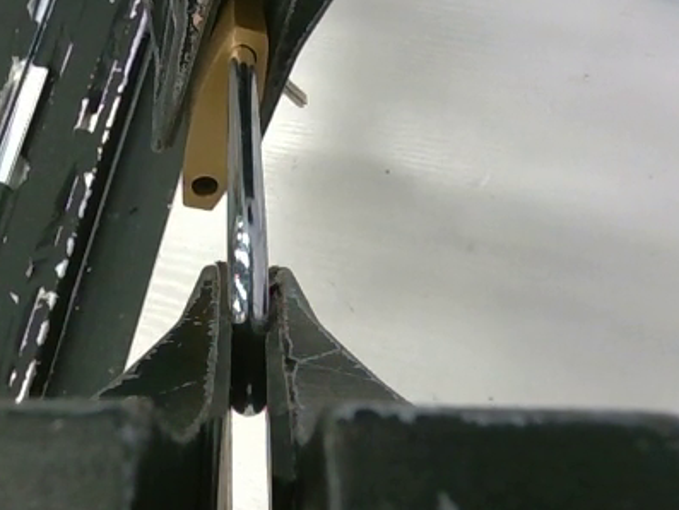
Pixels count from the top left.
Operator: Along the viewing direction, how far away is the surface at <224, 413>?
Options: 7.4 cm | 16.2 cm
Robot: 7.4 cm
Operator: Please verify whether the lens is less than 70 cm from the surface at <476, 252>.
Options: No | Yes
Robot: Yes
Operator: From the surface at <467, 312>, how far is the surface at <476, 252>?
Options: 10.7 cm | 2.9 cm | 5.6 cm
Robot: 2.9 cm
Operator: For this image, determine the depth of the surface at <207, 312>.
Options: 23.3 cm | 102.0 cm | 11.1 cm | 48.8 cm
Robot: 11.1 cm
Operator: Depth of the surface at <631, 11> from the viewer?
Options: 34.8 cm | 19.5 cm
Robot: 34.8 cm
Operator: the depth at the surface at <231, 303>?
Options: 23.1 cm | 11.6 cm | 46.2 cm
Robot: 11.6 cm
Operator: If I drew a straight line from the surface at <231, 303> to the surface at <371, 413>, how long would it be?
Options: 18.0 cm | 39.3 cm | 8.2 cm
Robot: 8.2 cm
